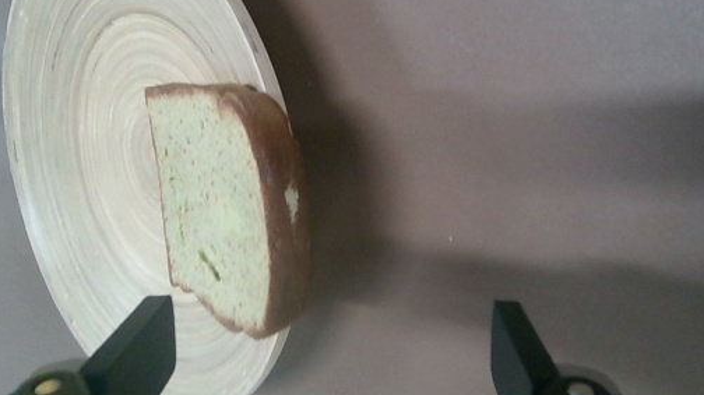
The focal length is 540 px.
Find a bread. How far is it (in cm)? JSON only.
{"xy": [232, 177], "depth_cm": 22.5}
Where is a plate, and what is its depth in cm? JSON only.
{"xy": [123, 10], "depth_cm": 32.6}
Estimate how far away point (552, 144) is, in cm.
19.9
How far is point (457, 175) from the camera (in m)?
0.225
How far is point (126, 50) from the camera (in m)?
0.340
